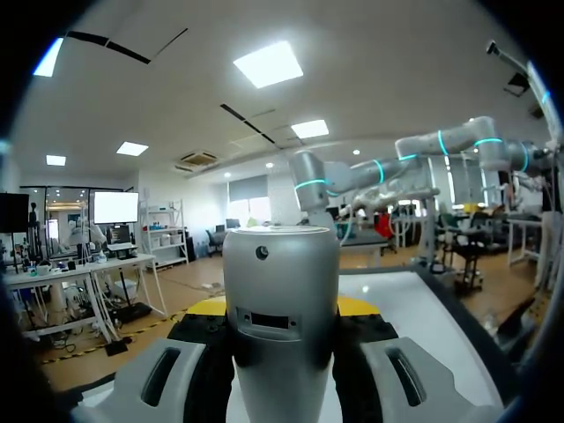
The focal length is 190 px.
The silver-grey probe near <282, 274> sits 6.7 centimeters from the camera.
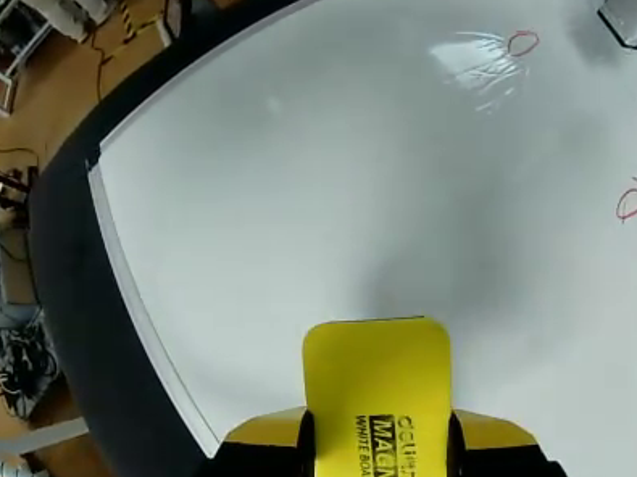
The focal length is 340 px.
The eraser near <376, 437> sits 9.3 centimeters from the camera.
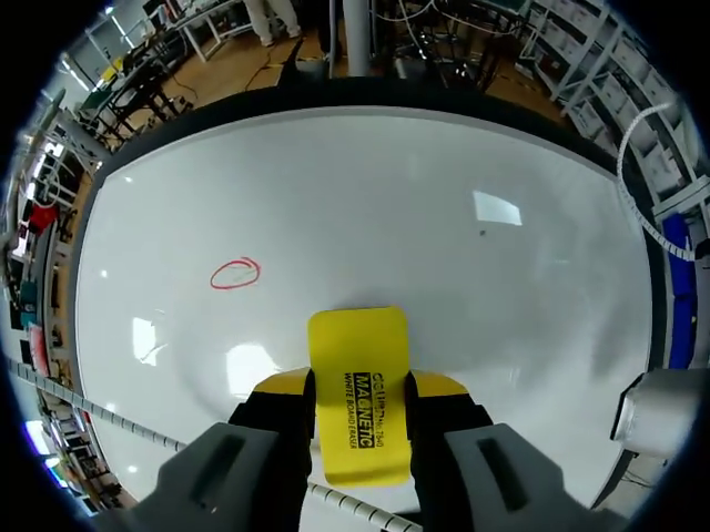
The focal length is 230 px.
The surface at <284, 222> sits 15.3 centimeters from the camera.
